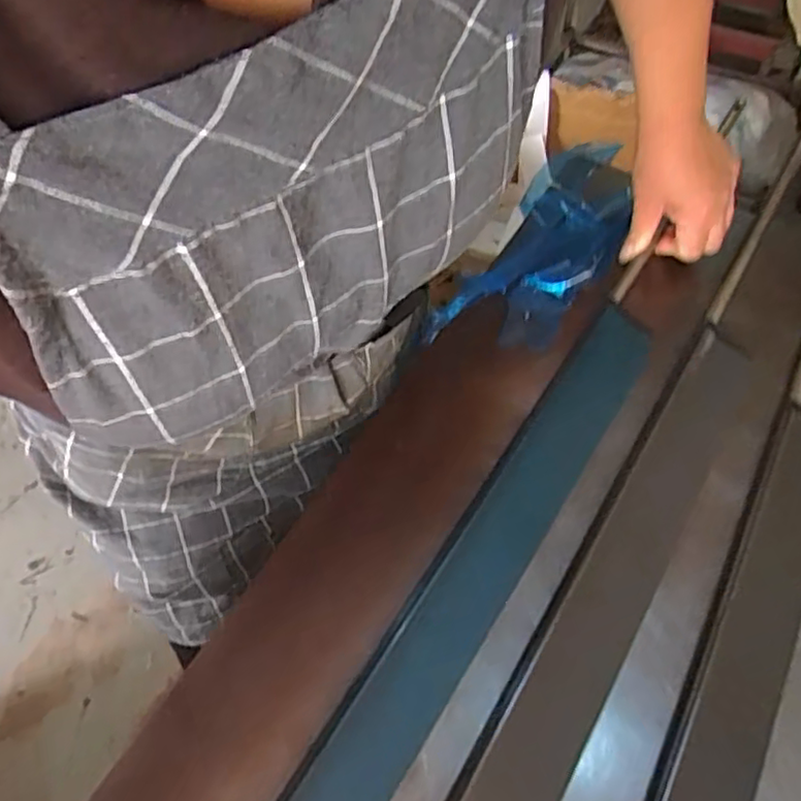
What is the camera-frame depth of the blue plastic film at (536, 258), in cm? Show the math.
Edge pixels: (581, 145), (430, 342)
True size across the line of sight ≈ 22.7 cm
Apparent size = √((581 - 430)² + (342 - 145)²) = 248 px
Focal length ≈ 670 px
Depth = focal length × true size / apparent size = 670 × 22.7 / 248 = 61.3 cm
